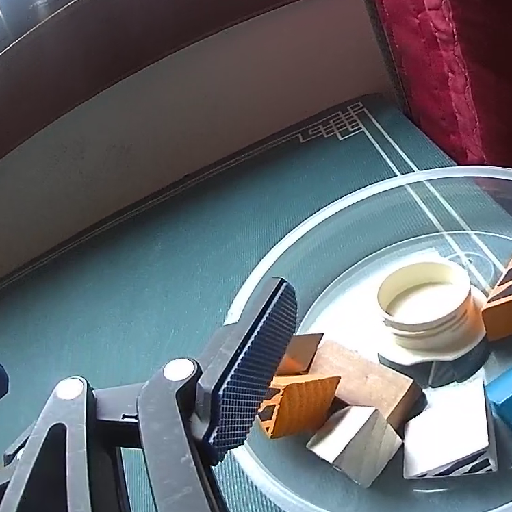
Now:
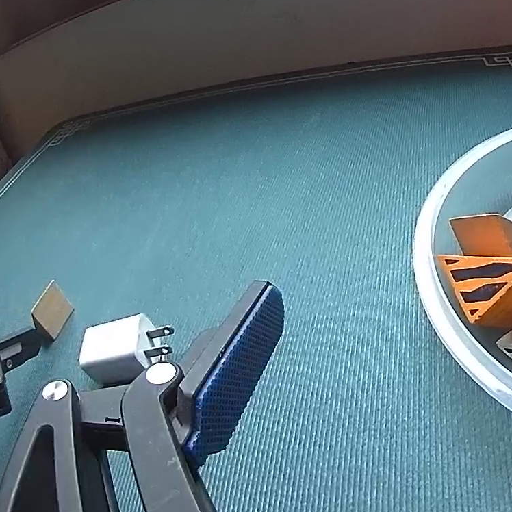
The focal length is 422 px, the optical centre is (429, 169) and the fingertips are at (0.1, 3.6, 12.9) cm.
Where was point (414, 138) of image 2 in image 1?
[233, 248]
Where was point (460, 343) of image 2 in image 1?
[258, 466]
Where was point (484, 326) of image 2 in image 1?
[288, 437]
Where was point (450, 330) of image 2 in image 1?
[250, 455]
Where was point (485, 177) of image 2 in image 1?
[292, 274]
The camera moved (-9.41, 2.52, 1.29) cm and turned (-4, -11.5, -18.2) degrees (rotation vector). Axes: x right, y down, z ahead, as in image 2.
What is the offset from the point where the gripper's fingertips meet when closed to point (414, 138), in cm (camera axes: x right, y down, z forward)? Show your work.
In image 1: (233, 248)
Lens distortion: too large to triangulate
Depth ≈ 34.3 cm
Right of the camera = (x − centre x) × depth / focal length = (414 − 429) × 34.3 / 422 = -1.2 cm
Down from the camera = (y − centre y) × depth / focal length = (138 − 169) × 34.3 / 422 = -2.5 cm
From the fingertips = (right, down, depth) − fingertips = (-1.2, -2.5, 34.3) − (0.1, 3.6, 12.9) = (-1.3, -6.1, 21.4) cm
If I closed now, would that point be between the fingertips? no
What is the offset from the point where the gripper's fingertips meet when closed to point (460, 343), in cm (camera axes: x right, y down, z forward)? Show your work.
In image 1: (258, 466)
Lens distortion: too large to triangulate
Depth ≈ 14.7 cm
Right of the camera ≈ 1.2 cm
Down from the camera ≈ 6.5 cm
From the fingertips = (right, down, depth) − fingertips = (1.2, 6.5, 14.7) − (0.1, 3.6, 12.9) = (1.1, 2.9, 1.8) cm
If I closed now, would that point be between the fingertips? no
